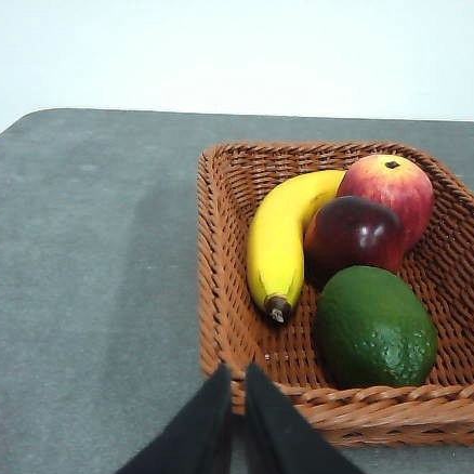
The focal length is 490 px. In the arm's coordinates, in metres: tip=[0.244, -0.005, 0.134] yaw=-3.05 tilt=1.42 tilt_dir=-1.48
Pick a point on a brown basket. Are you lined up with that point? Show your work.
Brown basket: pixel (241, 324)
Where the gripper would land if lowered vertically: below the image
Error right in the image ~ 0.002 m
Error up in the image ~ 0.119 m
Image right, in the arm's axes = (cos(yaw), sin(yaw)) = (cos(-3.05), sin(-3.05)) = (-0.996, -0.091)
Image up, in the arm's axes = (-sin(yaw), cos(yaw)) = (0.091, -0.996)
Move = error right * image right + error up * image up = 0.002 * (-0.996, -0.091) + 0.119 * (0.091, -0.996) = (0.009, -0.119) m
New position = tip + move = (0.244, -0.005) + (0.009, -0.119) = (0.253, -0.124) m
Length of the move = sqrt(0.009**2 + (-0.119)**2) = 0.119 m
Lined up (within 0.02 m)? 0.119 >= 0.02, so no
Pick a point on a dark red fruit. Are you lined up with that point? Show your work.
Dark red fruit: pixel (355, 233)
Where the gripper would land if lowered vertically: below the image
Error right in the image ~ 0.070 m
Error up in the image ~ 0.173 m
Image right, in the arm's axes = (cos(yaw), sin(yaw)) = (cos(-3.05), sin(-3.05)) = (-0.996, -0.091)
Image up, in the arm's axes = (-sin(yaw), cos(yaw)) = (0.091, -0.996)
Move = error right * image right + error up * image up = 0.070 * (-0.996, -0.091) + 0.173 * (0.091, -0.996) = (-0.054, -0.179) m
New position = tip + move = (0.244, -0.005) + (-0.054, -0.179) = (0.190, -0.184) m
Length of the move = sqrt((-0.054)**2 + (-0.179)**2) = 0.187 m
Lined up (within 0.02 m)? 0.187 >= 0.02, so no
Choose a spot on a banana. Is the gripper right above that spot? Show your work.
Banana: pixel (278, 239)
Where the gripper would land if lowered vertically: below the image
Error right in the image ~ 0.025 m
Error up in the image ~ 0.186 m
Image right, in the arm's axes = (cos(yaw), sin(yaw)) = (cos(-3.05), sin(-3.05)) = (-0.996, -0.091)
Image up, in the arm's axes = (-sin(yaw), cos(yaw)) = (0.091, -0.996)
Move = error right * image right + error up * image up = 0.025 * (-0.996, -0.091) + 0.186 * (0.091, -0.996) = (-0.008, -0.188) m
New position = tip + move = (0.244, -0.005) + (-0.008, -0.188) = (0.236, -0.193) m
Length of the move = sqrt((-0.008)**2 + (-0.188)**2) = 0.188 m
Lined up (within 0.02 m)? 0.188 >= 0.02, so no
